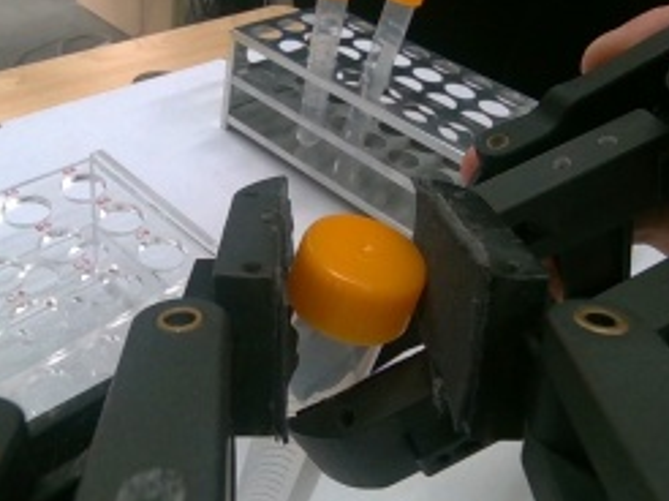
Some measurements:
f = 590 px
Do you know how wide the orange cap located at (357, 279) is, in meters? 0.020 meters.
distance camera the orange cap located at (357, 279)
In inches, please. 3.7 inches.
